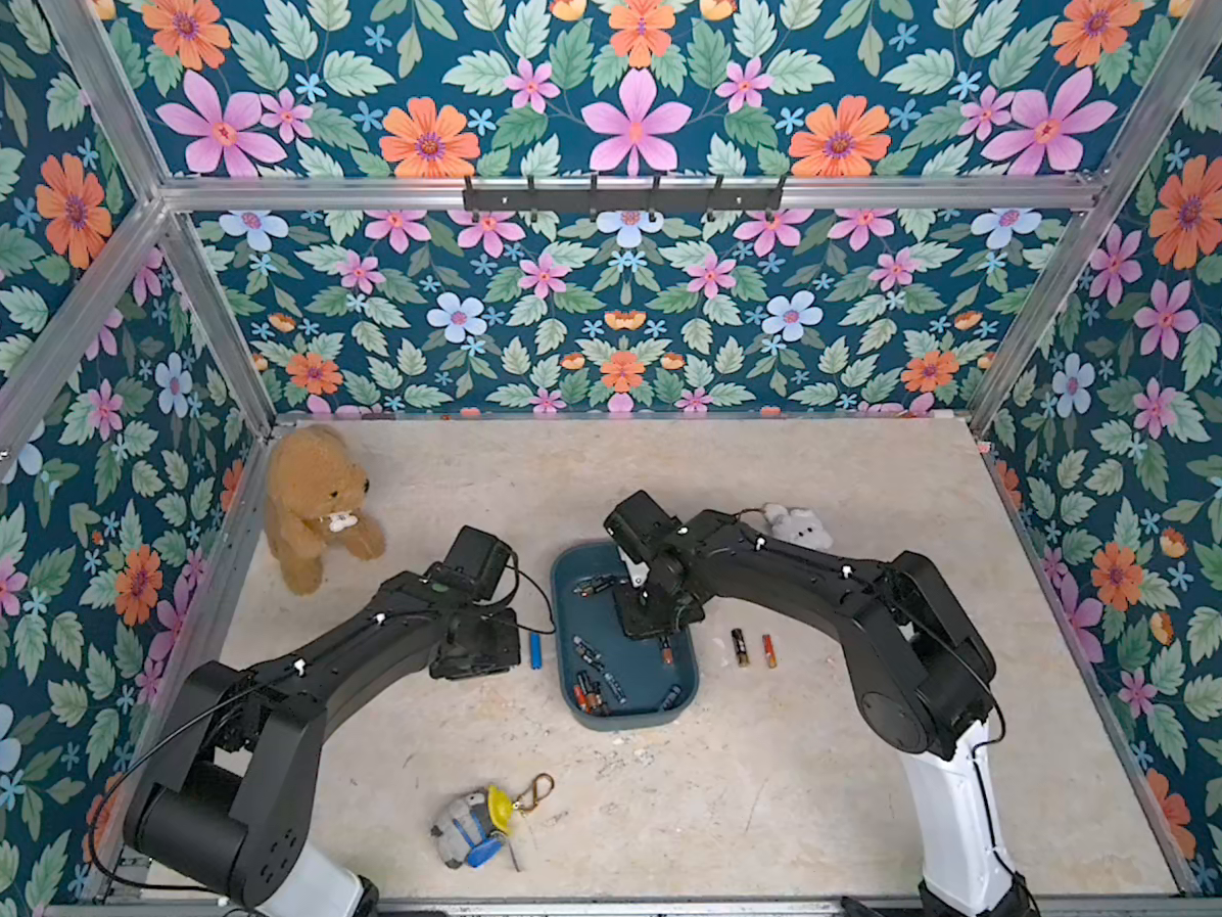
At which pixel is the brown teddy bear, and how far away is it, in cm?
(316, 491), 91.1 cm
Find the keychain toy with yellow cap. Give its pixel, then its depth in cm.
(470, 827), 78.6 cm
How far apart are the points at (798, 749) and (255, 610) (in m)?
0.722
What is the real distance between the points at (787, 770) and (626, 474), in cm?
48.1
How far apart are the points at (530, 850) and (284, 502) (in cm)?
49.5
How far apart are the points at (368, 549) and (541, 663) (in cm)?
29.6
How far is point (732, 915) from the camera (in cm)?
78.6
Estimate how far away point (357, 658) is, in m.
0.545
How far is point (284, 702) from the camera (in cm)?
48.2
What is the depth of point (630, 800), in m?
0.855
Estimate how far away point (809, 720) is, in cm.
91.2
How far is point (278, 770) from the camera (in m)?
0.448
